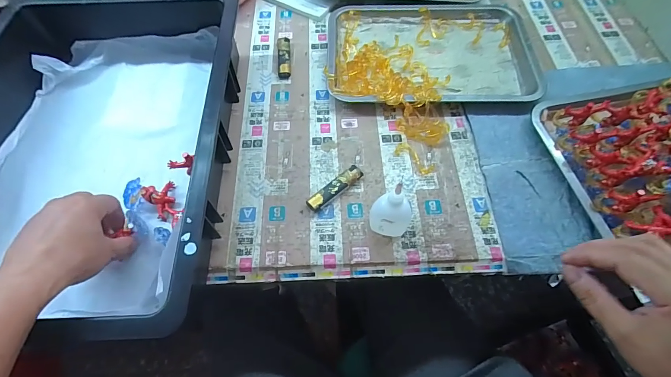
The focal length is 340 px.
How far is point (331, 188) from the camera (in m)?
0.418
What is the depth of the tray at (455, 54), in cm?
52.4
